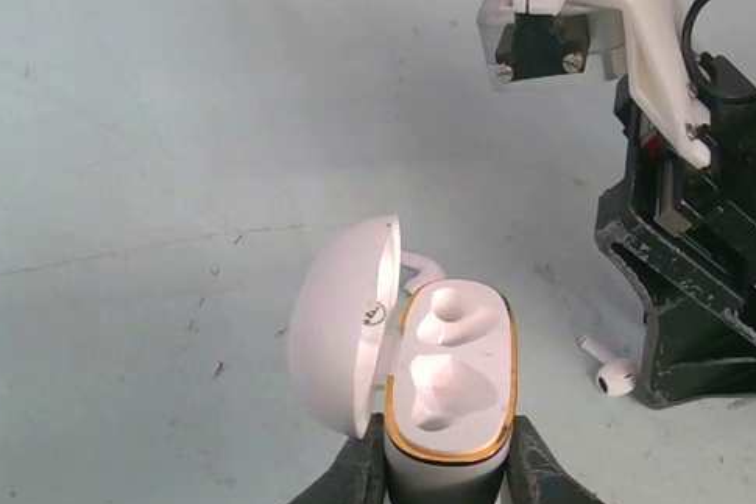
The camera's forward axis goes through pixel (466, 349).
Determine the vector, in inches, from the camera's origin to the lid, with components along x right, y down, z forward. -0.8, -0.4, 4.4
